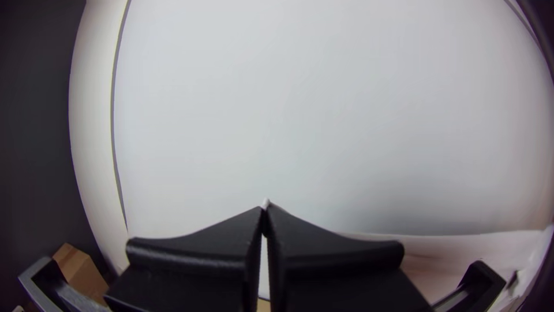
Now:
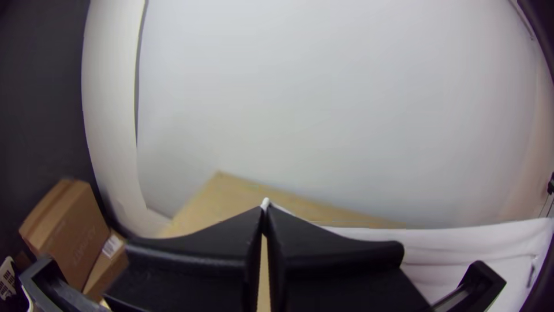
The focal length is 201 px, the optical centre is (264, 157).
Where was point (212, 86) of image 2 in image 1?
[185, 209]
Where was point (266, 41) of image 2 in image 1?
[236, 167]
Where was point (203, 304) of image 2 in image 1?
on the gripper
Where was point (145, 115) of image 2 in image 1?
[129, 215]
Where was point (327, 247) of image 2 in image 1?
on the gripper
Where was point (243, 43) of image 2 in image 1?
[210, 167]
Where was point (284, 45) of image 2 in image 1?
[258, 174]
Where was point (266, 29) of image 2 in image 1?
[235, 150]
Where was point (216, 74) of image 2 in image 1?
[187, 197]
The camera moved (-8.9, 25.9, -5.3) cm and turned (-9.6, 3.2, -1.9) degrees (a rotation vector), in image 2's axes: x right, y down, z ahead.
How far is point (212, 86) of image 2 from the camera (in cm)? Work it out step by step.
In image 1: (185, 209)
Lens distortion: too large to triangulate
Depth ≈ 55.5 cm
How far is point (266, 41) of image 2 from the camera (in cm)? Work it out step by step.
In image 1: (236, 167)
Lens distortion: too large to triangulate
Depth ≈ 47.0 cm
